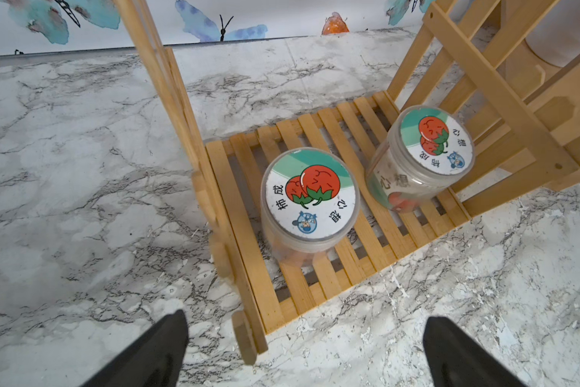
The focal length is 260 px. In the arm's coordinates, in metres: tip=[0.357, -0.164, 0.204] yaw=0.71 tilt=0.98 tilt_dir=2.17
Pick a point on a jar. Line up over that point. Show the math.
Jar: at (424, 156)
Where the gripper would land: (276, 330)
Offset right in the picture ≈ 0.126 m
Offset up in the picture ≈ 0.133 m
Picture right, in the arm's axes = (cos(yaw), sin(yaw)) = (cos(0.71), sin(0.71)) = (0.758, 0.652)
Picture up, in the arm's axes = (-sin(yaw), cos(yaw)) = (-0.652, 0.758)
Move = offset right × picture right + offset up × picture up = 0.126 × (0.758, 0.652) + 0.133 × (-0.652, 0.758) = (0.009, 0.183) m
New position = tip + move = (0.357, -0.164) + (0.009, 0.183) = (0.366, 0.019) m
Distance to move = √(0.009² + 0.183²) = 0.183 m
Lined up before moving (within 0.02 m)? 0.183 ≥ 0.02, so no
